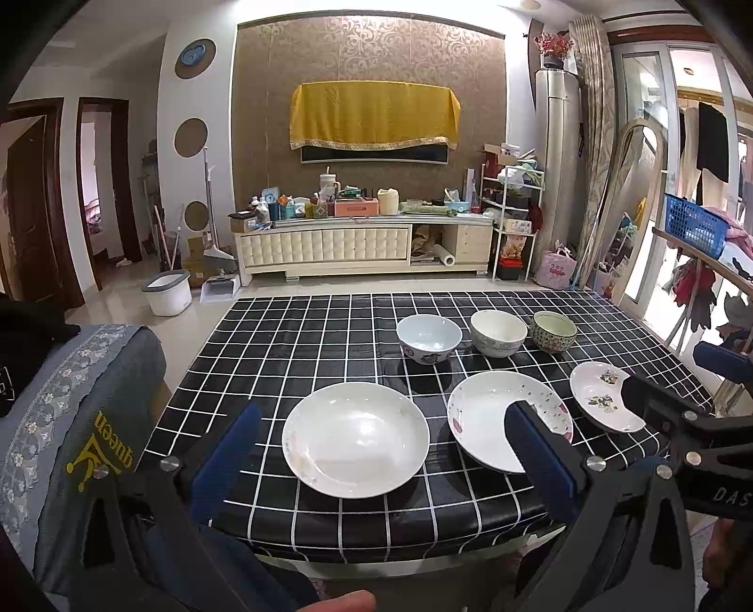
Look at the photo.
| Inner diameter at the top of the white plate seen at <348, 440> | 16.3 centimeters |
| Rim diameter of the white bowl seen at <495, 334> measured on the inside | 10.2 centimeters |
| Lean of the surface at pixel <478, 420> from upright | 84 deg |
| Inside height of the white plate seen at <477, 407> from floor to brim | 2.9 centimeters |
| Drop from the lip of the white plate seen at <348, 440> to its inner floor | 2.2 centimeters |
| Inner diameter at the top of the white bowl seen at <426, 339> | 10.3 centimeters |
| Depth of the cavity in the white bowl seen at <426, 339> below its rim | 3.9 centimeters |
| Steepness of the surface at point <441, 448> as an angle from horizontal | 0 deg |
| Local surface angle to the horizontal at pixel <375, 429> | 4 deg |
